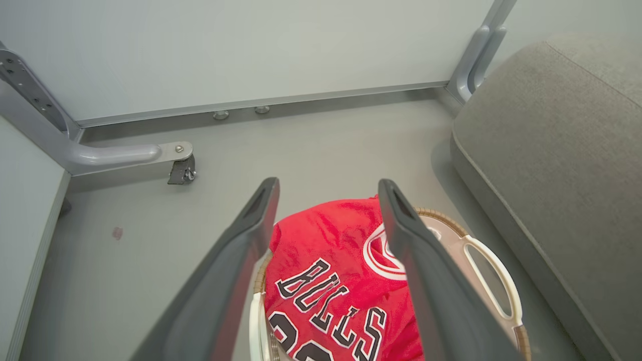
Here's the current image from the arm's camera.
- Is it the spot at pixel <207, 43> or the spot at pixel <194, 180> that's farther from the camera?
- The spot at pixel <194, 180>.
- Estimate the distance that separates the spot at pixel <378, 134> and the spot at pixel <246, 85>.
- ~14.0 in.
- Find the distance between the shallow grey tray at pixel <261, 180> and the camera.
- I don't see the shallow grey tray anywhere in the frame.
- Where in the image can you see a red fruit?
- I can't spot any red fruit.
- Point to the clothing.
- <330, 271>
